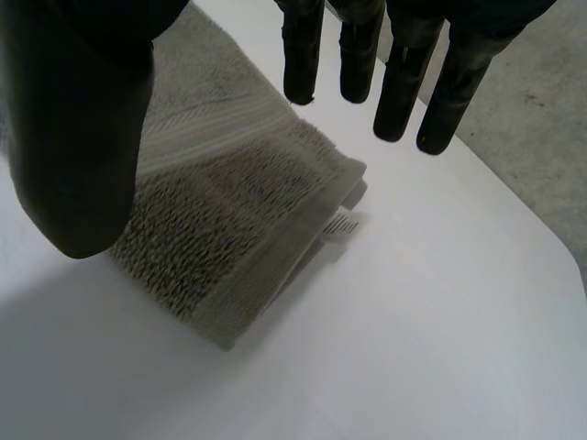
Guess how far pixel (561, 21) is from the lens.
47.0 centimetres

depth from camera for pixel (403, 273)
26.8 centimetres

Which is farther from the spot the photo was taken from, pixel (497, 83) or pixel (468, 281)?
Pixel (497, 83)

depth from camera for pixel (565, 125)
51.1 centimetres

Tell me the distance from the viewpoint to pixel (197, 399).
15.0 centimetres

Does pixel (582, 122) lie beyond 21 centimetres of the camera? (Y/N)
Y

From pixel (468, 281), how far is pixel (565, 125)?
36.4 centimetres

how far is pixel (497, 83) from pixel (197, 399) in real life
58.4 centimetres

